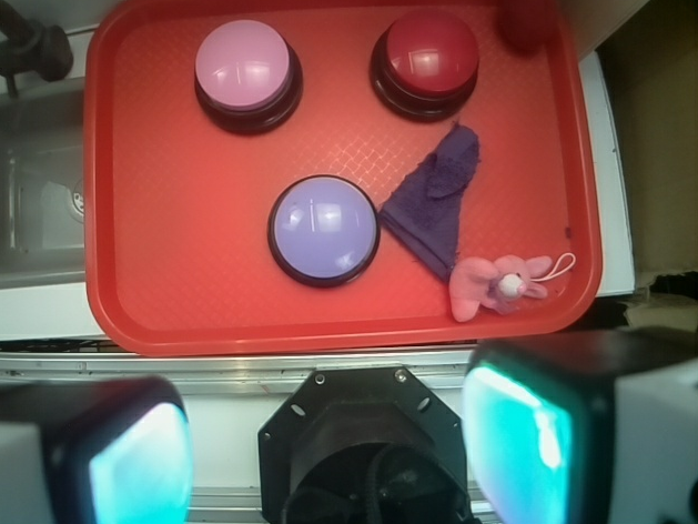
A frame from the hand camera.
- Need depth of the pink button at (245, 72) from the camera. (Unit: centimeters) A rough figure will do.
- 27 cm
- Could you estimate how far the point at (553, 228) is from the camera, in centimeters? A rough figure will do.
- 31 cm
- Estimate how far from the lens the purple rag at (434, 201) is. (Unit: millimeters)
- 286 mm
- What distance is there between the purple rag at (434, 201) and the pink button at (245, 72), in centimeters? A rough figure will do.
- 17 cm
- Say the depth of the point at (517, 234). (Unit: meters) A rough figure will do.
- 0.30 m
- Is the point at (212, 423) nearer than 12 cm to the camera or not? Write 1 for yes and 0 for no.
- 0
